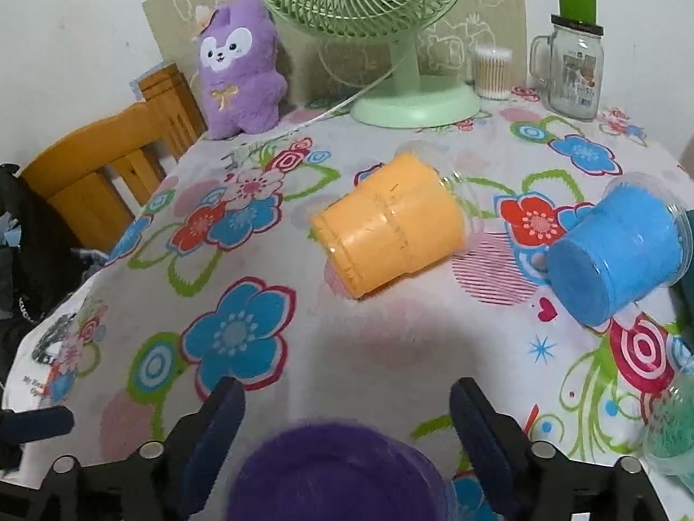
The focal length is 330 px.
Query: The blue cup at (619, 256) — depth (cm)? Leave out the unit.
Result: 12.4
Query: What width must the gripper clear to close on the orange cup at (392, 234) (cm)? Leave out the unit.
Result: 7.4
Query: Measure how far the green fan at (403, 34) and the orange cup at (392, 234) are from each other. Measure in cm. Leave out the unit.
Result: 25.2
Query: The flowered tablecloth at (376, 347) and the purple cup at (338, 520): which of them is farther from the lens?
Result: flowered tablecloth
